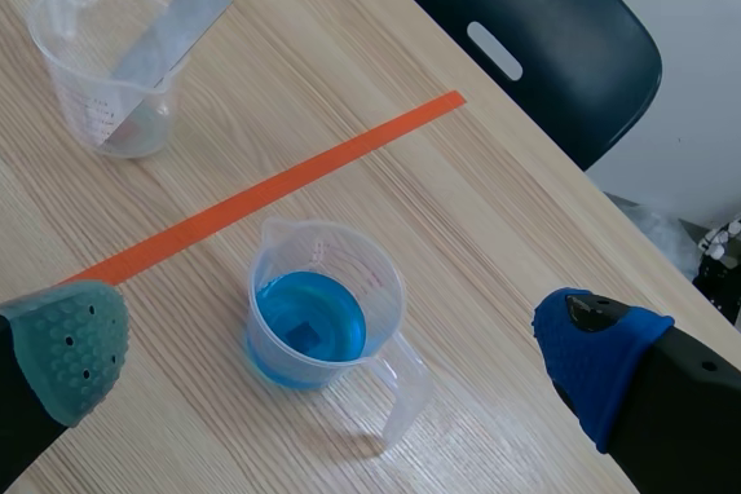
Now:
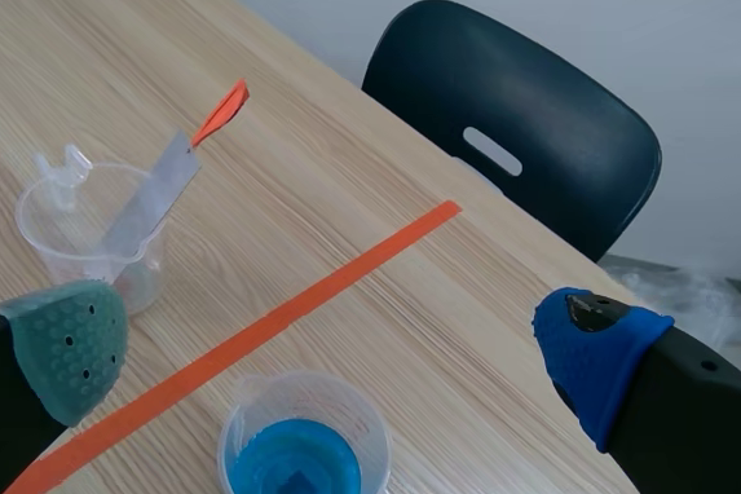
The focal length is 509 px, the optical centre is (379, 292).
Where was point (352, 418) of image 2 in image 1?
[366, 273]
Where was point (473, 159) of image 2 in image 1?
[476, 56]
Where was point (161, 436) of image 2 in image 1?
[172, 277]
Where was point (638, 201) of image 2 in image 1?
[630, 119]
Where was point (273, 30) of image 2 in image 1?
out of view
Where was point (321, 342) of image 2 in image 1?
[327, 209]
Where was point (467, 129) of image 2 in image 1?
[472, 24]
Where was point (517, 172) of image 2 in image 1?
[517, 77]
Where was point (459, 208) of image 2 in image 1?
[464, 100]
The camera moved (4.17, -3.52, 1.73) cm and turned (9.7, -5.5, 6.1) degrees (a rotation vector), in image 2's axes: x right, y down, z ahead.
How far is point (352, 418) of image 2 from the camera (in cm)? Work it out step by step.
Same point in image 1: (366, 273)
Lens distortion: small
Without the rotation = (366, 273) rotated by (-9.7, 5.5, -6.1) degrees = (418, 358)
Shift in x = 418 − 352 = 66 px
Pixels from centre = 418 − 379 = 39 px
Depth = (focal length × move right − pixels from centre × move ahead) / shift = (509 × 4.17 − 39 × 1.73) / 66 = (2122.53 − 67.47) / 66 = 2055.06 / 66 = 31.1 cm
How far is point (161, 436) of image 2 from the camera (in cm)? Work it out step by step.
Same point in image 1: (172, 277)
Lens distortion: small
Without the rotation = (172, 277) rotated by (-9.7, 5.5, -6.1) degrees = (229, 382)
Shift in x = 229 − 161 = 68 px
Pixels from centre = 229 − 379 = -150 px
Depth = (focal length × move right − pixels from centre × move ahead) / shift = (509 × 4.17 − (-150) × 1.73) / 68 = (2122.53 − (-259.5)) / 68 = 2382.03 / 68 = 35.0 cm
